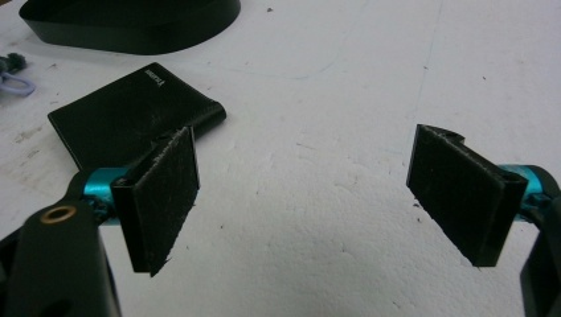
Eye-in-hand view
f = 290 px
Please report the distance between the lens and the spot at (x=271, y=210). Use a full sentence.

The camera is separated from the spot at (x=271, y=210) by 15.9 cm.

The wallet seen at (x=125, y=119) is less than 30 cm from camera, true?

Yes

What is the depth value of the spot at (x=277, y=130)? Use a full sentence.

By my estimate, the spot at (x=277, y=130) is 19.7 cm from the camera.

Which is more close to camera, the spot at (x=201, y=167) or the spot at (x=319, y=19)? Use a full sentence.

Of the spot at (x=201, y=167) and the spot at (x=319, y=19), the one in front from the camera's view is the spot at (x=201, y=167).

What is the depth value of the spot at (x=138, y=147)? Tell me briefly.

The spot at (x=138, y=147) sits 18.5 cm from the camera.

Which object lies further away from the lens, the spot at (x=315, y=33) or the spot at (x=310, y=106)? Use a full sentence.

Of the two, the spot at (x=315, y=33) and the spot at (x=310, y=106), the farther is the spot at (x=315, y=33).

